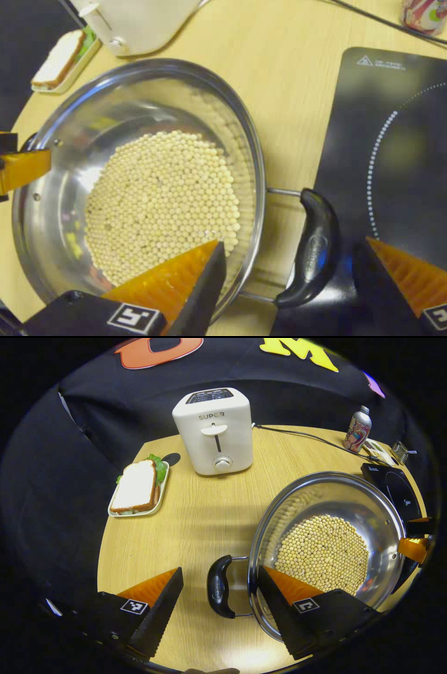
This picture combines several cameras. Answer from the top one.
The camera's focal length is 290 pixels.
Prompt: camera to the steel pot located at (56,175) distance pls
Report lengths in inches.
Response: 10.0 inches

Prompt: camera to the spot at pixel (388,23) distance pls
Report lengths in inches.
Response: 10.4 inches

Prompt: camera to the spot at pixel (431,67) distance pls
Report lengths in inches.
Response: 7.0 inches

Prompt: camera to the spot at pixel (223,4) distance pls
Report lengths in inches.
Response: 15.6 inches

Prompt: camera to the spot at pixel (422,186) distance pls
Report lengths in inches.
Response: 5.9 inches

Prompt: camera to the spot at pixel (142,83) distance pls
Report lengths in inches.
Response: 8.9 inches

